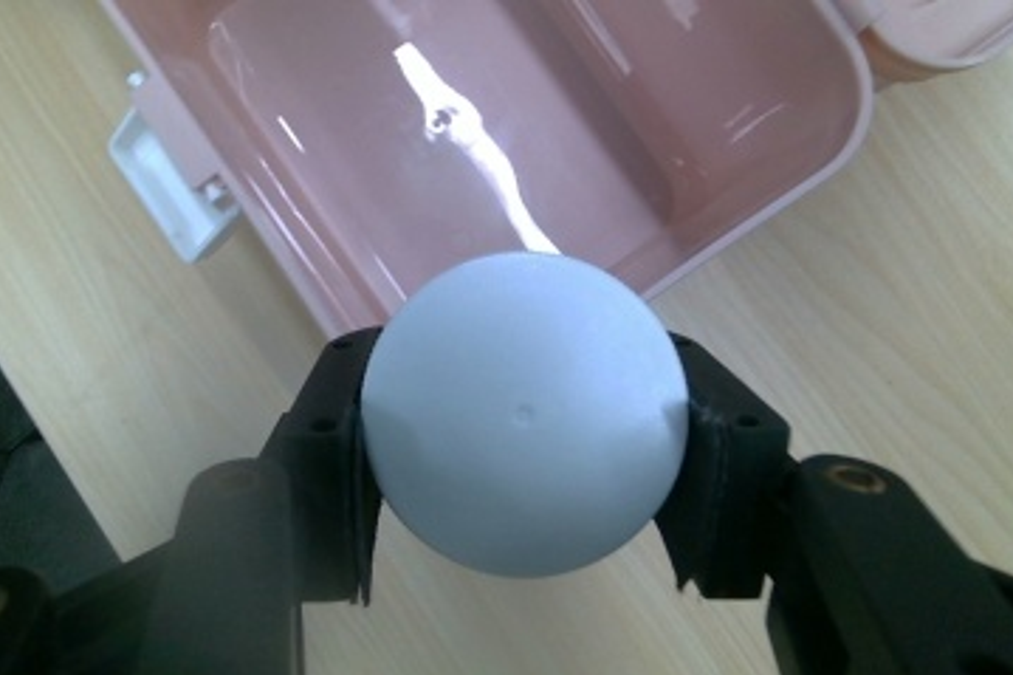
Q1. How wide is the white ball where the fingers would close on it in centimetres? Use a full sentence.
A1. The width of the white ball is 4 cm.

